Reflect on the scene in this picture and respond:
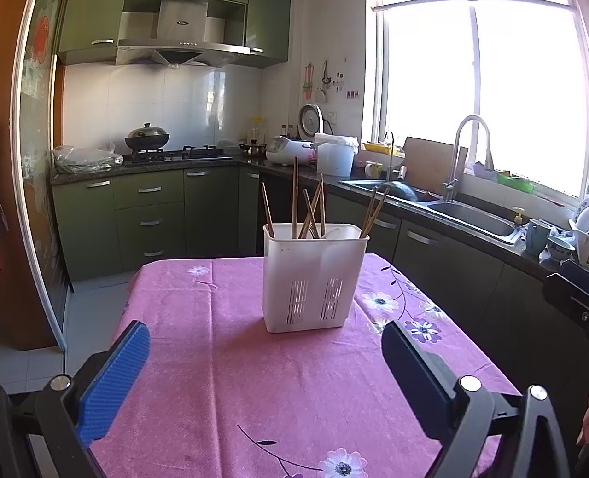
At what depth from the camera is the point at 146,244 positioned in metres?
1.682

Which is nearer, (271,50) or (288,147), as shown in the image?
(288,147)

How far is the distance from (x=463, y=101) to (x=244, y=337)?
1.582 meters

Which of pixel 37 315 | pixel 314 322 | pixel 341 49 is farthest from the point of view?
pixel 341 49

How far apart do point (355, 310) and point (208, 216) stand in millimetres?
1595

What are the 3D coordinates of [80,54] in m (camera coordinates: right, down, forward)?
(-1.362, -1.253, 1.165)

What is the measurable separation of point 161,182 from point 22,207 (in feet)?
3.086

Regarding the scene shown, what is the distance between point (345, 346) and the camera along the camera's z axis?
1.312ft

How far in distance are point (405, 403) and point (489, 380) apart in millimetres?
166

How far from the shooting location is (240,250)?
2.104m

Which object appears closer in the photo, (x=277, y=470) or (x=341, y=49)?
(x=277, y=470)

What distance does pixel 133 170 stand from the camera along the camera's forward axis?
1.468 metres

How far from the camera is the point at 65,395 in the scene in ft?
0.171

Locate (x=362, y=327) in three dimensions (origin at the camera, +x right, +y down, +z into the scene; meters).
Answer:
(0.114, 0.145, 0.445)

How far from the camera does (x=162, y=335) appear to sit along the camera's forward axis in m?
0.372

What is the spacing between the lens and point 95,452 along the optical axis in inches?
6.78

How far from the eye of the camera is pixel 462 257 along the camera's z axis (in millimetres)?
769

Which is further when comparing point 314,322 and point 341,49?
point 341,49

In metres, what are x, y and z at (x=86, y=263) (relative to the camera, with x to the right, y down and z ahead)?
(-1.326, 0.155, 1.461)

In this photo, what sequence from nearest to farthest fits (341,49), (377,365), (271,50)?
(377,365)
(341,49)
(271,50)

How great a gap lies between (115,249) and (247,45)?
1739 mm

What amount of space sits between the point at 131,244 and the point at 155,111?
107.9 cm

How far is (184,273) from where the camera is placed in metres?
0.552
